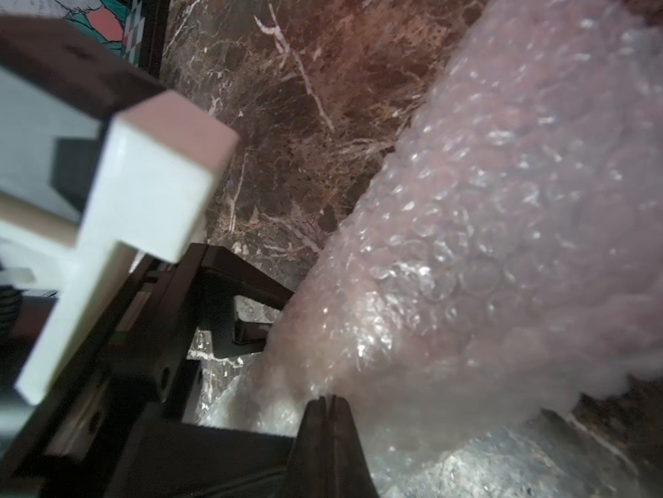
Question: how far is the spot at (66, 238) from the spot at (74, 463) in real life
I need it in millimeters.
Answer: 59 millimeters.

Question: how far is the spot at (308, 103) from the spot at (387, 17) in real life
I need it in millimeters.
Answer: 70 millimeters.

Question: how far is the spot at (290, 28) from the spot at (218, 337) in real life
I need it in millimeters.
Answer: 232 millimeters.

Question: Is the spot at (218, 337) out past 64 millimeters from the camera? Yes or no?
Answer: Yes.

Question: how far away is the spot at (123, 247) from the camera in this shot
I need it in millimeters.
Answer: 66 millimeters.

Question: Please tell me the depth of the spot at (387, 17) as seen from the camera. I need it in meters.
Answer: 0.172 meters.

